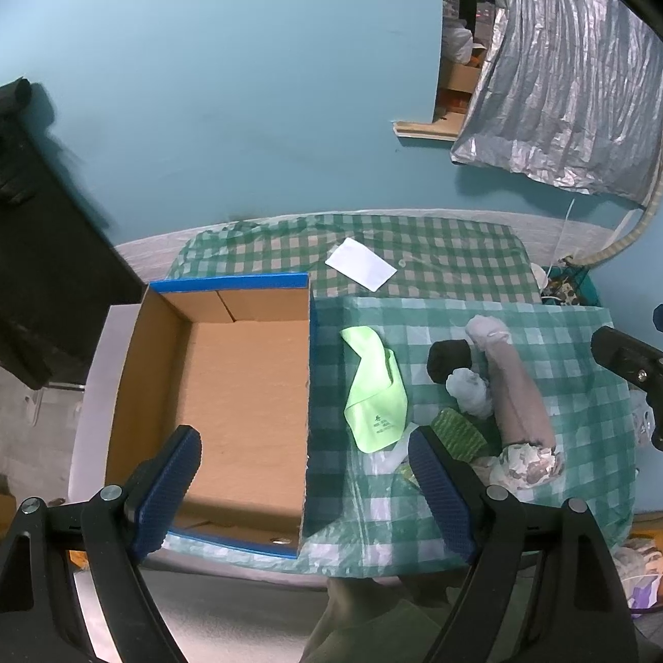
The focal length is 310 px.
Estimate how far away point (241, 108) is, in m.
0.595
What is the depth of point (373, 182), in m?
0.820
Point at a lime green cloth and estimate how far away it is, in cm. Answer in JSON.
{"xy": [373, 396], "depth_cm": 39.6}
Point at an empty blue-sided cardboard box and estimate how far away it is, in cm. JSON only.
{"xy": [223, 387], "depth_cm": 42.8}
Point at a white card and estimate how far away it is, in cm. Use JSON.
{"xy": [359, 264], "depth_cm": 88.3}
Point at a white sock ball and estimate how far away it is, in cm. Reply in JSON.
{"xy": [471, 389], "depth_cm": 33.4}
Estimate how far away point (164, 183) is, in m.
0.789
